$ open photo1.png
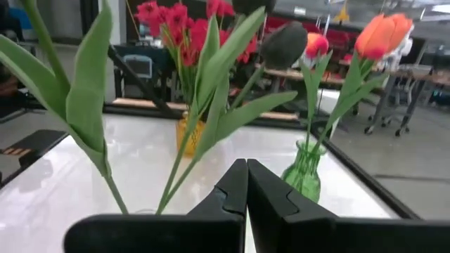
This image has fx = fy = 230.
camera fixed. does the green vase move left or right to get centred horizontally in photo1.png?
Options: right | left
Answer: left
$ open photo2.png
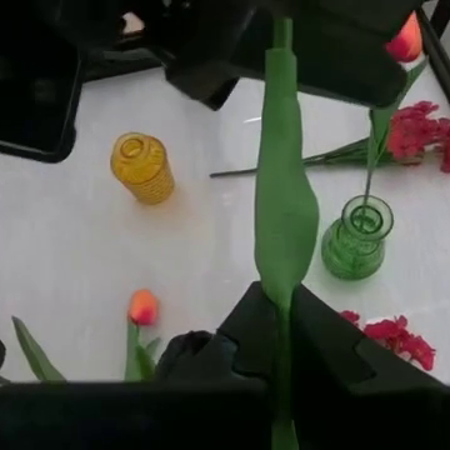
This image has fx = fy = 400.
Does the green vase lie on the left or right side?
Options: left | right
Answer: right
